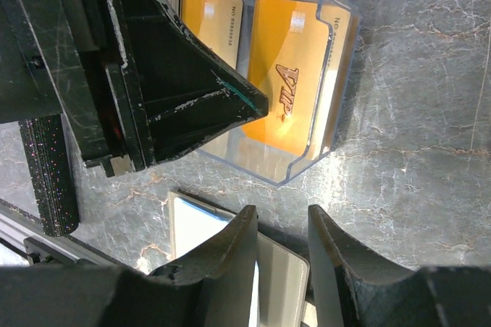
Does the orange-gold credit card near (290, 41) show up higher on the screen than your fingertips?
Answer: yes
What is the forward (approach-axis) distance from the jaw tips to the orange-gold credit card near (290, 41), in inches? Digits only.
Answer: 3.6
